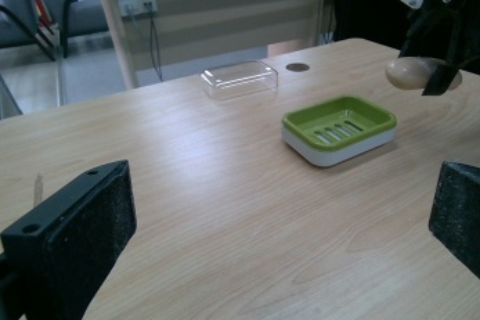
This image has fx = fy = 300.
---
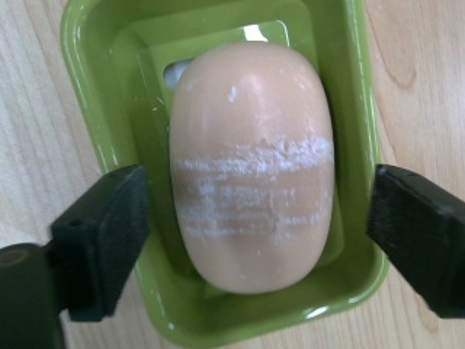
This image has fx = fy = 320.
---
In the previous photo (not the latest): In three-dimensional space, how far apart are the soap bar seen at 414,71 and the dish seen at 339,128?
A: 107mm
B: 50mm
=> A
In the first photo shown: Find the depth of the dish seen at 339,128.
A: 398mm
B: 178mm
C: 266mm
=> A
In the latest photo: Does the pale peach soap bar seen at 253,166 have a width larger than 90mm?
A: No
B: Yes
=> A
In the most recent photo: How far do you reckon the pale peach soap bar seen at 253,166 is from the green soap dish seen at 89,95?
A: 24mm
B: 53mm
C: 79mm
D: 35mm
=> B
